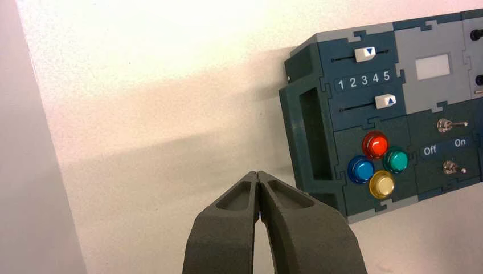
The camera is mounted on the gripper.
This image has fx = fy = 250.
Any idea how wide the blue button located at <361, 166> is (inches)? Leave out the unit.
1.1

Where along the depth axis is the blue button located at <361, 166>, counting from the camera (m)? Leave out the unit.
0.275

